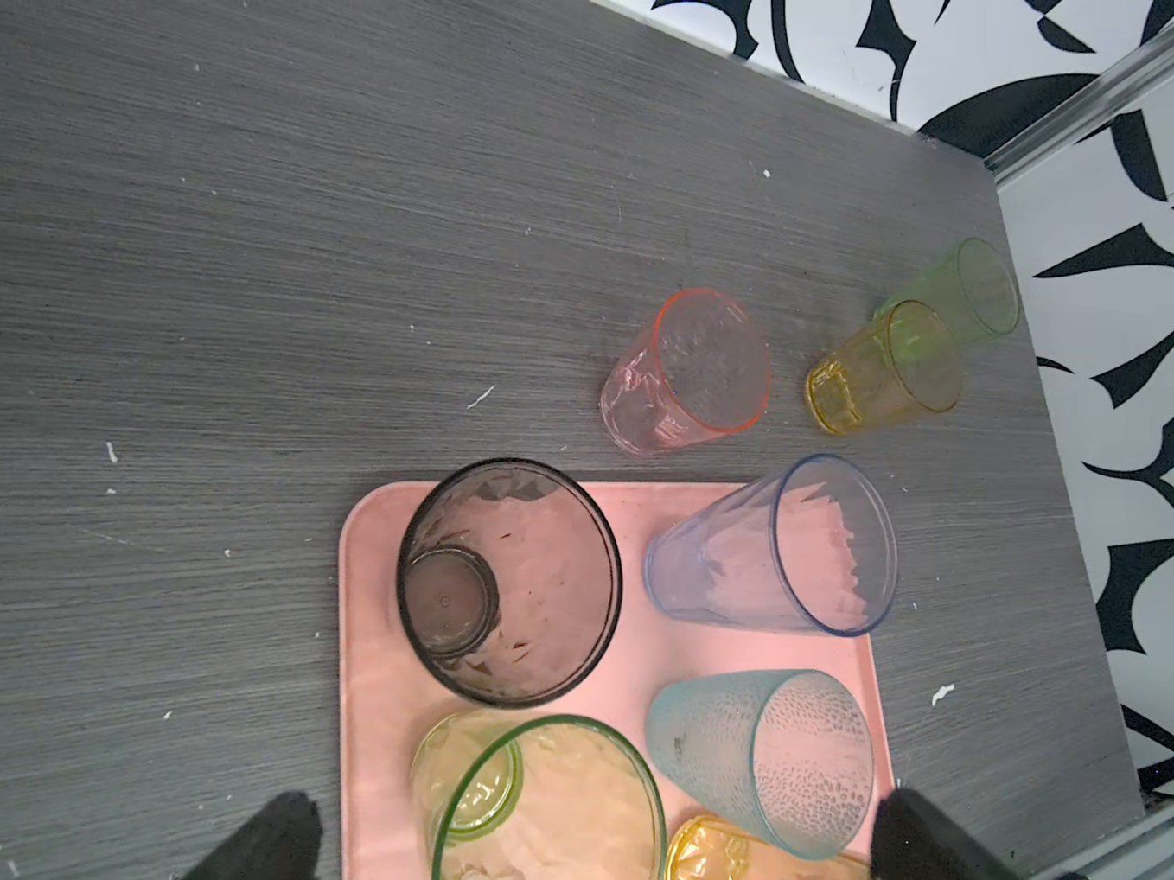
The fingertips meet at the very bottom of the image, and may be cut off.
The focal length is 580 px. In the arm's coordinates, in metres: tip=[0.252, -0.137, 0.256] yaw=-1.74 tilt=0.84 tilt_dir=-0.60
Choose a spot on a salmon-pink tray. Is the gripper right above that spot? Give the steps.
Salmon-pink tray: pixel (394, 700)
Spot straight below the gripper: (388, 722)
Offset right in the image ≈ 0.002 m
Offset up in the image ≈ 0.011 m
Image right, in the arm's axes = (cos(yaw), sin(yaw)) = (cos(-1.74), sin(-1.74)) = (-0.168, -0.986)
Image up, in the arm's axes = (-sin(yaw), cos(yaw)) = (0.986, -0.168)
Move = offset right · image right + offset up · image up = 0.002 · (-0.168, -0.986) + 0.011 · (0.986, -0.168) = (0.011, -0.004) m
Goal = tip + move = (0.252, -0.137) + (0.011, -0.004) = (0.263, -0.141) m
Length of the move = √(0.011² + (-0.004)²) = 0.012 m
Lined up (within 0.02 m)? 0.012 < 0.02, so yes
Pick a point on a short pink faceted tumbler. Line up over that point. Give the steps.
Short pink faceted tumbler: pixel (666, 412)
Spot straight below the gripper: (388, 722)
Offset right in the image ≈ 0.129 m
Offset up in the image ≈ 0.158 m
Image right, in the arm's axes = (cos(yaw), sin(yaw)) = (cos(-1.74), sin(-1.74)) = (-0.168, -0.986)
Image up, in the arm's axes = (-sin(yaw), cos(yaw)) = (0.986, -0.168)
Move = offset right · image right + offset up · image up = 0.129 · (-0.168, -0.986) + 0.158 · (0.986, -0.168) = (0.134, -0.154) m
Goal = tip + move = (0.252, -0.137) + (0.134, -0.154) = (0.386, -0.291) m
Length of the move = √(0.134² + (-0.154)²) = 0.204 m
Lined up before moving (within 0.02 m)? 0.204 ≥ 0.02, so no
